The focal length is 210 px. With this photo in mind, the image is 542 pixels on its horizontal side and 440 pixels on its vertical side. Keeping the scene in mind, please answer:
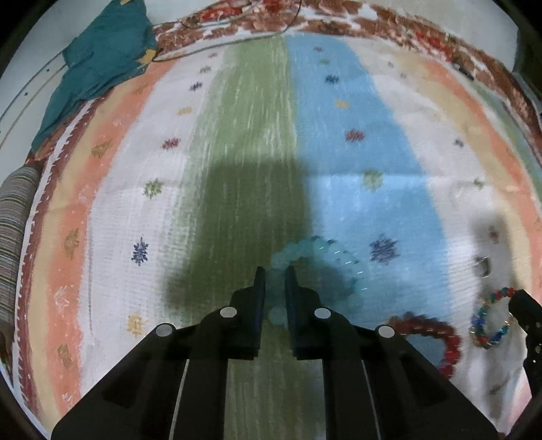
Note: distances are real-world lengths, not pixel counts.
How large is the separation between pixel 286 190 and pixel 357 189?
0.056 meters

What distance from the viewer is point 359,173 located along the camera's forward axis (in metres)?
0.160

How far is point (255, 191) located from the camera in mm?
160

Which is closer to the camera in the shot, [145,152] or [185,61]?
[145,152]

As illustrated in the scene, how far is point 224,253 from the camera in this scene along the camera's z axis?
14.0 cm

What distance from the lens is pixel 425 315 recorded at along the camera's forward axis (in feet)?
0.367

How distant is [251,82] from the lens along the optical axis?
0.225m

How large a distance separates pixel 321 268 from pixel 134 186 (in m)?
0.183

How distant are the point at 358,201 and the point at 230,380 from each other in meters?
0.157

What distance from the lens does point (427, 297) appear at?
11.7 centimetres

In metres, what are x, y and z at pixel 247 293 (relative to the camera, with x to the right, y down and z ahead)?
(-0.012, 0.032, 0.090)

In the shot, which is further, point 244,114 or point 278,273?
point 244,114

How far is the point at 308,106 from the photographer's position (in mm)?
198

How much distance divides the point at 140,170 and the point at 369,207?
21.5 cm

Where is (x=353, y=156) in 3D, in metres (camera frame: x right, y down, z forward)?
(0.069, -0.059, 0.168)

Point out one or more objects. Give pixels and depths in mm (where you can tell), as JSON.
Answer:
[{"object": "aqua bead bracelet", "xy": [318, 257]}, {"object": "striped bedspread", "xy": [237, 135], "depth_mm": 185}]

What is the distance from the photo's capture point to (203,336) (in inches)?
2.31

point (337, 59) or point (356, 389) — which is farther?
point (337, 59)
